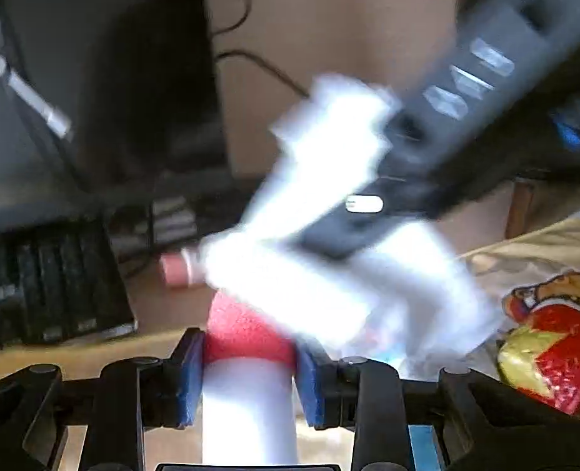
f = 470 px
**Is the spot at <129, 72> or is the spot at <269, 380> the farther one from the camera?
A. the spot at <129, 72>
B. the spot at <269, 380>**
A.

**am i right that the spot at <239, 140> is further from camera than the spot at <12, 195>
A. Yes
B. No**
A.

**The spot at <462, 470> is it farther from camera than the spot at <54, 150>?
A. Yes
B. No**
B.

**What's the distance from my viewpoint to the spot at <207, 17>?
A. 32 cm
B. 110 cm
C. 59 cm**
A.

